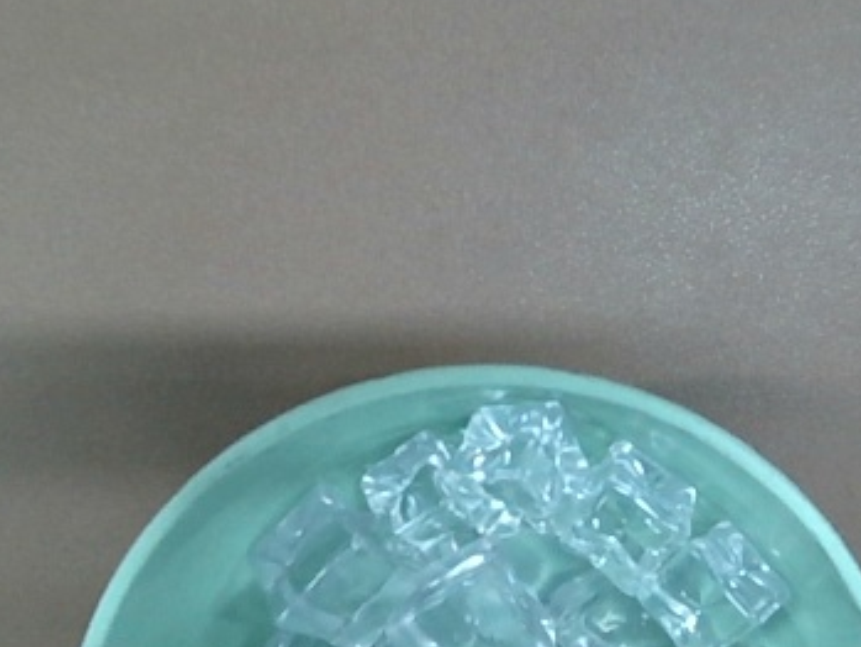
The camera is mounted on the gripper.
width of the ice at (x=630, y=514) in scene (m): 0.020
